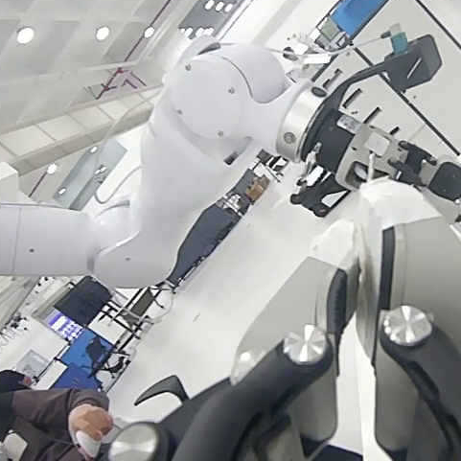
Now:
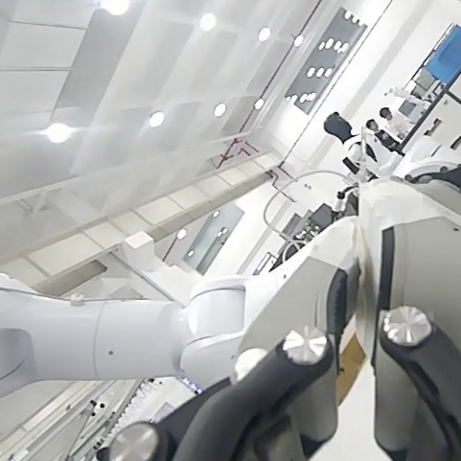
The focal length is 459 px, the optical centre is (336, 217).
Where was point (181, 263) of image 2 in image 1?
[51, 200]
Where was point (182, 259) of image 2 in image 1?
[52, 196]
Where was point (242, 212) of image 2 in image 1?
[125, 150]
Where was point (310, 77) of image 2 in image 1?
[208, 9]
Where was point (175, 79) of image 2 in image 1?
out of view
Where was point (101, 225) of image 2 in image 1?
out of view
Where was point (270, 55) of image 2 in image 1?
out of view
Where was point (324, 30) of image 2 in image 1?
out of view
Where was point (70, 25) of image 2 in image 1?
out of view
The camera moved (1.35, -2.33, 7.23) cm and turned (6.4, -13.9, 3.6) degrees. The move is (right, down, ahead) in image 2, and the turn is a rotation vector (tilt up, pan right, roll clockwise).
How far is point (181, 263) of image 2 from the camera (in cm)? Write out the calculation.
Match in image 1: (51, 200)
Lens distortion: too large to triangulate
Estimated depth ~ 628.7 cm
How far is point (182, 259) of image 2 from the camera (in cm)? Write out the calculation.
Match in image 1: (52, 196)
Lens distortion: too large to triangulate
Estimated depth ~ 629.5 cm
